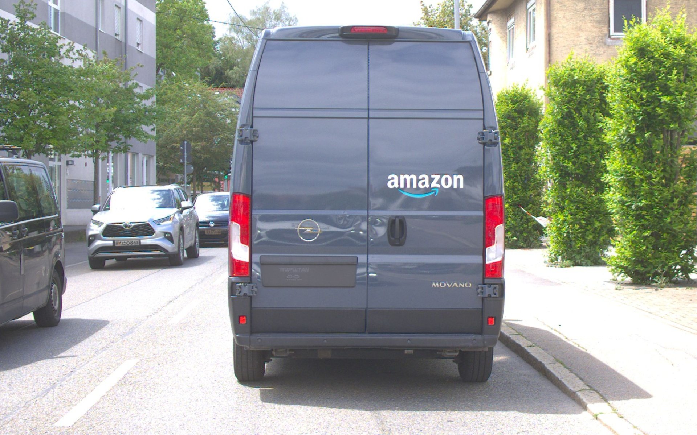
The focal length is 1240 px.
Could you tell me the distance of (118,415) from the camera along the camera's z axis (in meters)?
8.44

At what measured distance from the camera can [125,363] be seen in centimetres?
1104

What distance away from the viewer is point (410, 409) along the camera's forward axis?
8915 millimetres

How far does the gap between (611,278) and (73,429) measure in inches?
509

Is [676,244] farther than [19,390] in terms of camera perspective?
Yes

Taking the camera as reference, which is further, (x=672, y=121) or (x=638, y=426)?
(x=672, y=121)

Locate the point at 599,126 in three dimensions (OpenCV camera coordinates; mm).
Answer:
(4435, -1515, 21815)

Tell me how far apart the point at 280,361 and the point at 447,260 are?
1.41 metres

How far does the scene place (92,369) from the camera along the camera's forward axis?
34.7 ft

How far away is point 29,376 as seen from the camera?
1037cm

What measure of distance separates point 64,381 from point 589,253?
1351cm

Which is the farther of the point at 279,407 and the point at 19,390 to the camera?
the point at 19,390

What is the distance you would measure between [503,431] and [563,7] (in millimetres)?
29283

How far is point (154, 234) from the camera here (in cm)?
2557

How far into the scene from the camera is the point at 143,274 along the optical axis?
24.2 m

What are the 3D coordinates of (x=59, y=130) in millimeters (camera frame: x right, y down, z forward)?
(-7494, -2147, 32520)

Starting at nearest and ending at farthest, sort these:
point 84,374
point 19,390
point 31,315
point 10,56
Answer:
point 19,390, point 84,374, point 31,315, point 10,56

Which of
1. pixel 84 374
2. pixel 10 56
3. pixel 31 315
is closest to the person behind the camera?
pixel 84 374

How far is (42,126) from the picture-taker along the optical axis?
32577mm

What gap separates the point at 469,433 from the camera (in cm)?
809

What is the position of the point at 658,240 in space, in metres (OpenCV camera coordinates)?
(4.33, 0.38, 17.25)

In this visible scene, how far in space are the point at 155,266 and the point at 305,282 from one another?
710 inches

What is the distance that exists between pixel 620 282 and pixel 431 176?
1048 cm
